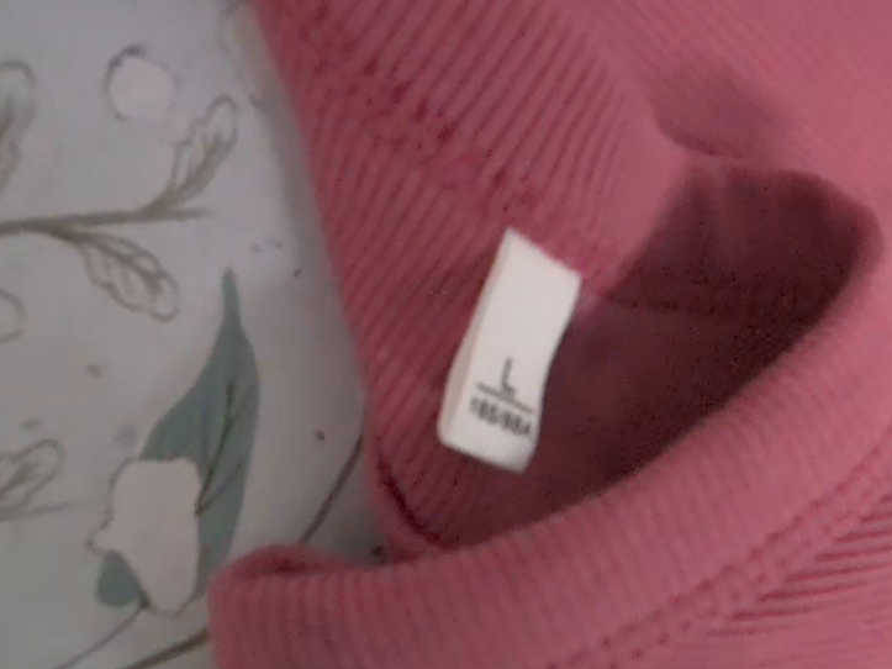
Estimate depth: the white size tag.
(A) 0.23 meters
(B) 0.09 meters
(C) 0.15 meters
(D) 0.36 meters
B
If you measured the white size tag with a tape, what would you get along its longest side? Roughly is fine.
0.02 meters
